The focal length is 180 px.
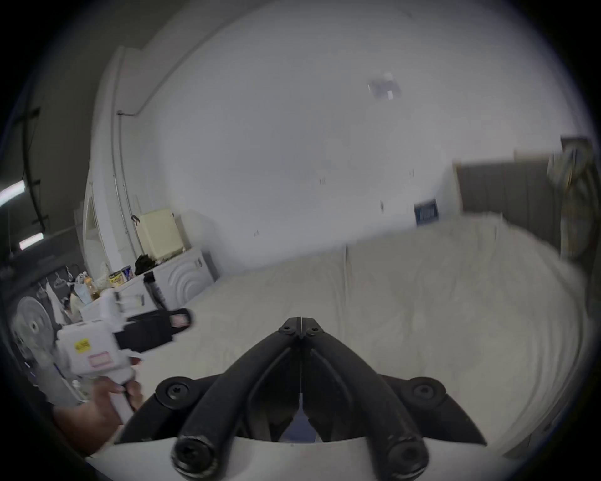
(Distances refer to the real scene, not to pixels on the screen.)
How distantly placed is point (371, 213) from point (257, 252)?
3.154ft

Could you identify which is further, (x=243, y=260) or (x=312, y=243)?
(x=243, y=260)

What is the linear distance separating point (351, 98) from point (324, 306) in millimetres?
1278

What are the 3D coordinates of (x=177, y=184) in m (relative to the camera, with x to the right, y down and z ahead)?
(-1.336, -0.606, 1.575)

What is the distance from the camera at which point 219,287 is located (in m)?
1.186

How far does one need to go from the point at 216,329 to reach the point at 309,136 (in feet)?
4.153

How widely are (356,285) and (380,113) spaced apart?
1105 millimetres

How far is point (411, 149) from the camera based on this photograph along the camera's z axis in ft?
3.057

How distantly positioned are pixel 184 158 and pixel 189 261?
1053 mm

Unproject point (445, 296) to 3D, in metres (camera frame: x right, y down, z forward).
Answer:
(0.411, 0.158, 0.378)

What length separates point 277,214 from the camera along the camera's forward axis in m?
1.345

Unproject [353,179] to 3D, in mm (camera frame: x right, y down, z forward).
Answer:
(356, -409, 1114)

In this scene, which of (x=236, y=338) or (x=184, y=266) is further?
(x=184, y=266)

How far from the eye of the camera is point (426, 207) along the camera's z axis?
1.014 meters

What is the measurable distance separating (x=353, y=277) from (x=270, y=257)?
893mm

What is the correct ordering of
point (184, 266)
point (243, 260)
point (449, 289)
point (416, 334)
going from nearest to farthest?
1. point (416, 334)
2. point (449, 289)
3. point (184, 266)
4. point (243, 260)

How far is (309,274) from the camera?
2.977 feet

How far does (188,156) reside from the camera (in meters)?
1.428

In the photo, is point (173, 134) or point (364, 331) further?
point (173, 134)

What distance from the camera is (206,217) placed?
156.2 centimetres

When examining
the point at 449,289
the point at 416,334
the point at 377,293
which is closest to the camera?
the point at 416,334

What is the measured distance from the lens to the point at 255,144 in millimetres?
1224

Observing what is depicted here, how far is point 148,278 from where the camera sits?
1.022 meters
